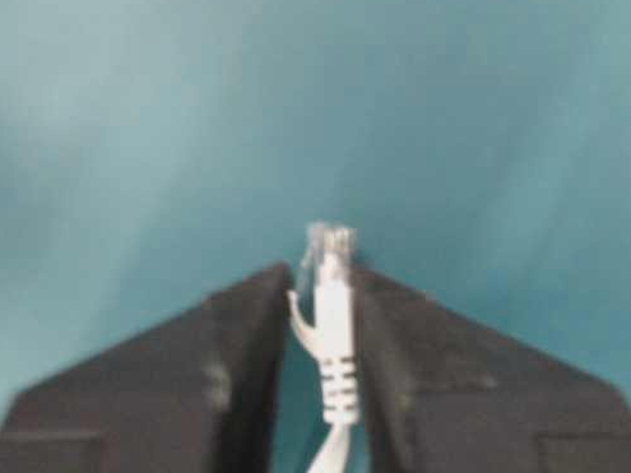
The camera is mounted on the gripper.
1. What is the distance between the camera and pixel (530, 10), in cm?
14.9 centimeters
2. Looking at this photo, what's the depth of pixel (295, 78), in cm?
14.5 centimeters
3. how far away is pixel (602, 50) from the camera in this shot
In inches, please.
5.9 inches
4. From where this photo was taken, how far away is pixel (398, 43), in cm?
14.7 centimeters
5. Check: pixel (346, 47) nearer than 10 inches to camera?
yes
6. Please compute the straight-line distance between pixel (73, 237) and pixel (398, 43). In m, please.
0.065 meters
